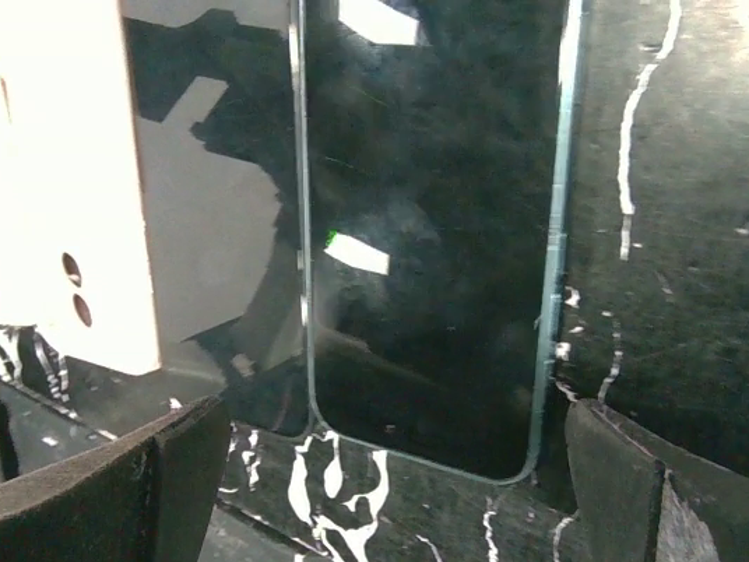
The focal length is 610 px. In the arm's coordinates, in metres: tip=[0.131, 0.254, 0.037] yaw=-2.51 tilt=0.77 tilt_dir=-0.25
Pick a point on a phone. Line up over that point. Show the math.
Phone: pixel (432, 119)
Spot straight below the gripper: (444, 382)
Error right in the image ≈ -0.004 m
Error up in the image ≈ 0.070 m
Image right, in the arm's axes = (cos(yaw), sin(yaw)) = (cos(-2.51), sin(-2.51)) = (-0.807, -0.590)
Image up, in the arm's axes = (-sin(yaw), cos(yaw)) = (0.590, -0.807)
Move = error right × image right + error up × image up = -0.004 × (-0.807, -0.590) + 0.070 × (0.590, -0.807) = (0.045, -0.054) m
Target = tip + move = (0.131, 0.254) + (0.045, -0.054) = (0.176, 0.200) m
Length of the move = √(0.045² + (-0.054)²) = 0.070 m
Lined up before moving (within 0.02 m)? 0.070 ≥ 0.02, so no
